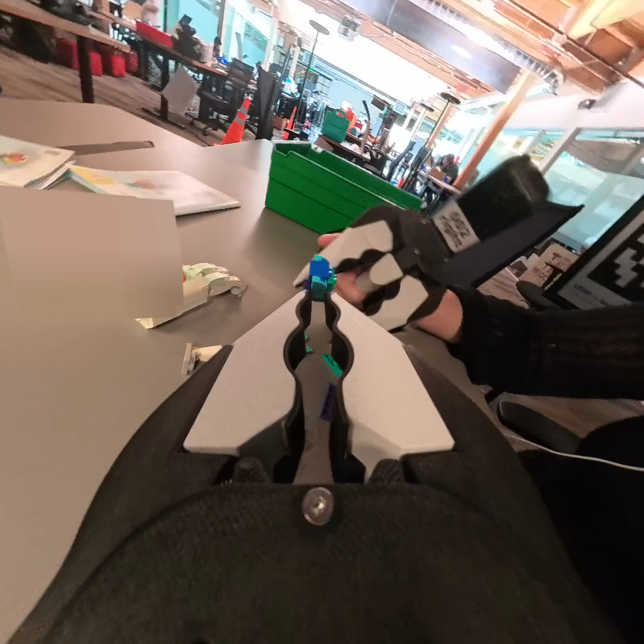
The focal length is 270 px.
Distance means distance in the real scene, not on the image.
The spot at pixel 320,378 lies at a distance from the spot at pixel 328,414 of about 1.5 inches.
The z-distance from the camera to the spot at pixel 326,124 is 136.8 inches.
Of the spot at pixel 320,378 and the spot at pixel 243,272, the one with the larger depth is the spot at pixel 243,272.
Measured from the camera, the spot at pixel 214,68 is 141.7 inches away.
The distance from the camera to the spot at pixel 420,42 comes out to 170.9 inches.
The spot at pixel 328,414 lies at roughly 8.0 inches from the camera.
